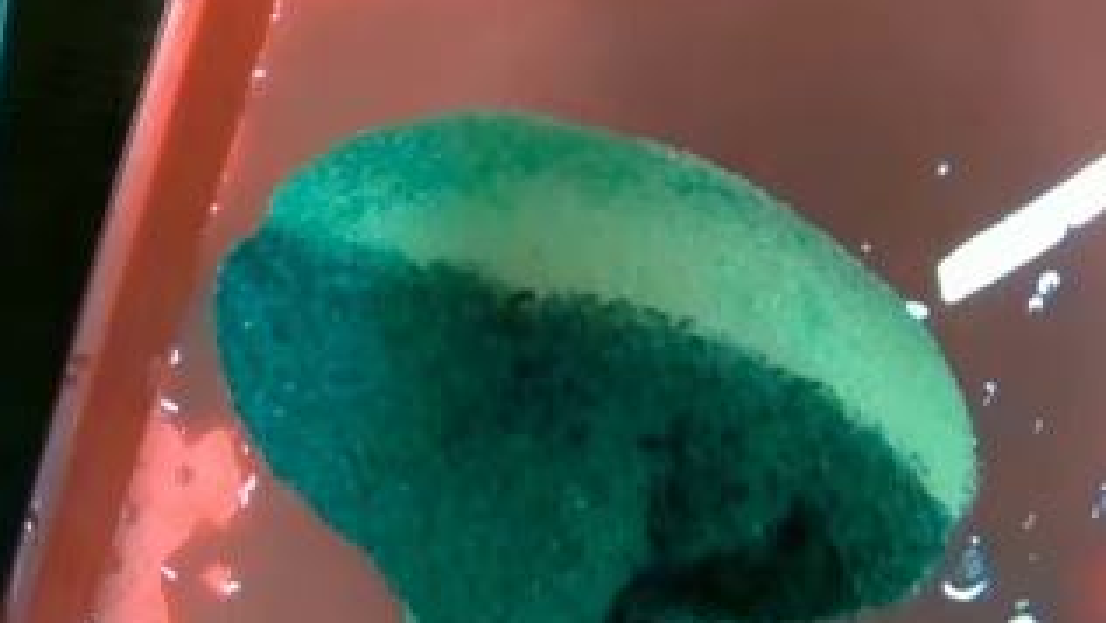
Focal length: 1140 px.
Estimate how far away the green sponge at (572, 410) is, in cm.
8.4
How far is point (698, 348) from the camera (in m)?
0.08
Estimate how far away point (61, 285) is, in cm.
16.6
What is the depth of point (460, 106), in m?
0.17
